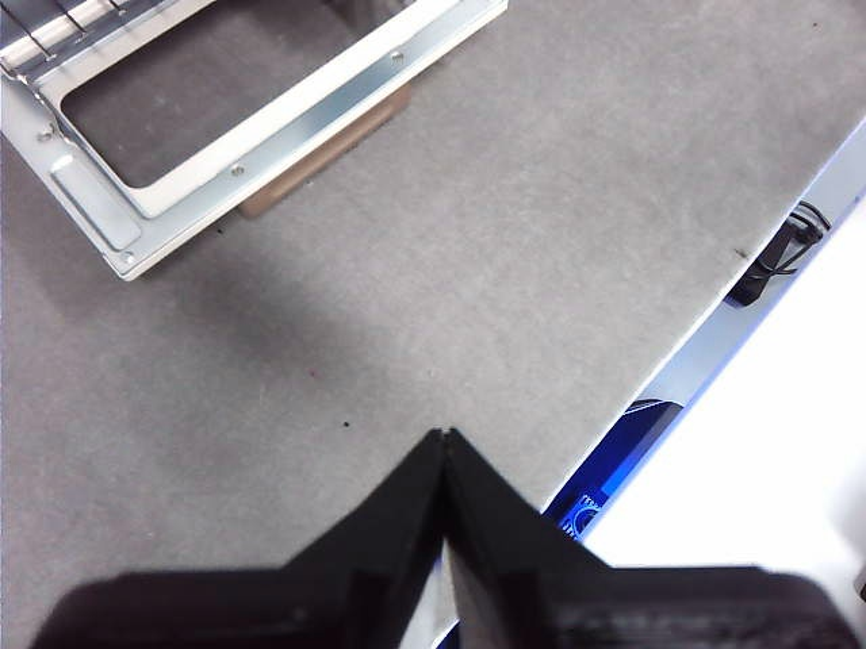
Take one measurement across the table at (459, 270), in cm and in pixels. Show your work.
Real size: about 51.9 cm
Endpoints: (10, 395), (812, 173)
Size in the image = sqrt((812 - 10)^2 + (395 - 173)^2) = 832 px
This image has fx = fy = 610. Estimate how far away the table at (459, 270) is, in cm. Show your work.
Depth = focal length * real size / size in the image = 610 * 51.9 / 832 = 38.1 cm
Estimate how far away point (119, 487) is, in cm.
33.6
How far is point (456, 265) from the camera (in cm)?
38.6
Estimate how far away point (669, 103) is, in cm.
43.1
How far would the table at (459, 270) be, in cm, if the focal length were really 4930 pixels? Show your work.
Depth = focal length * real size / size in the image = 4930 * 51.9 / 832 = 307.5 cm
